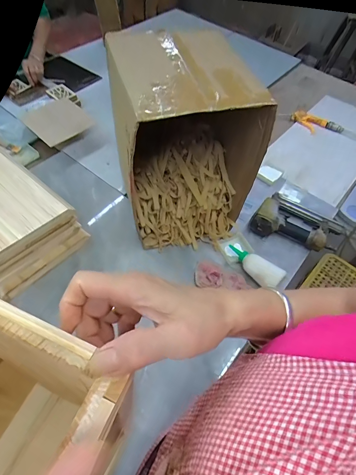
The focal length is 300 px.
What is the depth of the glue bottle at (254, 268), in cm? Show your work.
Opposite edges: (228, 245), (284, 277)
Physical size ≈ 16.2 cm
Size in the image = sqrt((284 - 228)^2 + (277 - 245)^2) = 64 px
Distance = focal length * physical size / size in the image = 300 * 16.2 / 64 = 75.9 cm
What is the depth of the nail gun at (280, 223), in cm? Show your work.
Opposite edges: (248, 223), (344, 231)
Physical size ≈ 26.6 cm
Size in the image = sqrt((344 - 248)^2 + (231 - 223)^2) = 96 px
Distance = focal length * physical size / size in the image = 300 * 26.6 / 96 = 83.1 cm
